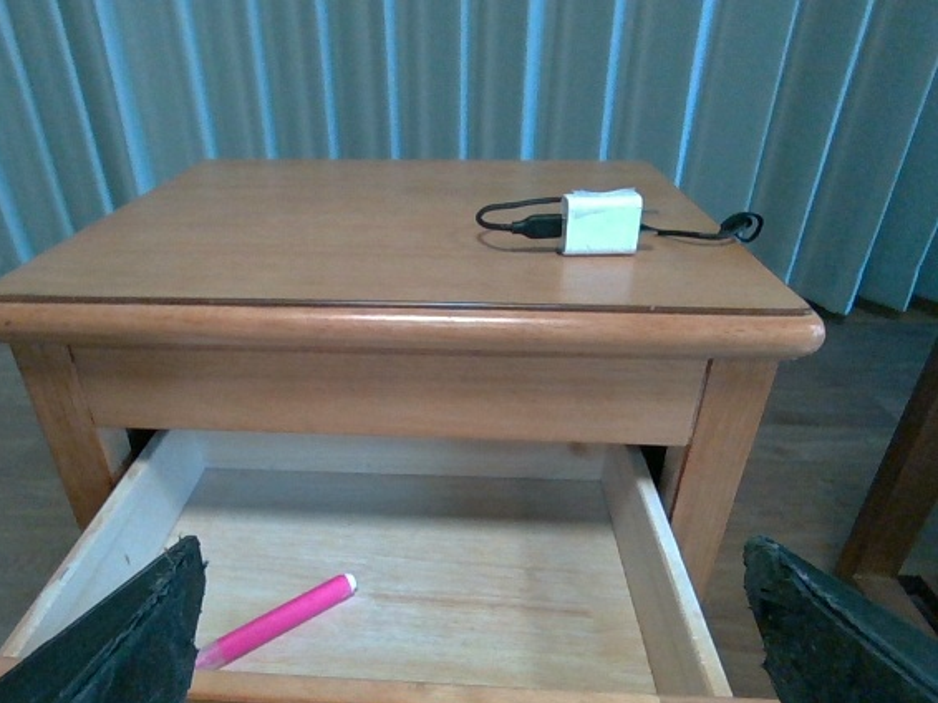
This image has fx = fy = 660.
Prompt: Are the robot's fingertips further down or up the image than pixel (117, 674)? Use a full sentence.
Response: In the image, the robot's fingertips appear further up.

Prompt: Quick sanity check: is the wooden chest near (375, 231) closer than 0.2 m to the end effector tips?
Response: No

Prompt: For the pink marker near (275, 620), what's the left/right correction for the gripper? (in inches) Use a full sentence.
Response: Seen from the wrist camera, the pink marker near (275, 620) is offset from the fingertips by 3.6 in to the left.

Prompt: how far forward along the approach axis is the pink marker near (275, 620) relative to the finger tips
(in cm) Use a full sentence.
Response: Measured along the approach axis, the fingertips are short of the pink marker near (275, 620) by 21.4 cm.

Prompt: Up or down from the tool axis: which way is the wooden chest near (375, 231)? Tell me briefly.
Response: You'd move down.

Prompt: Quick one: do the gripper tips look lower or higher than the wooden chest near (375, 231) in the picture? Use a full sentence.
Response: In the picture, the gripper tips appear lower than the wooden chest near (375, 231).

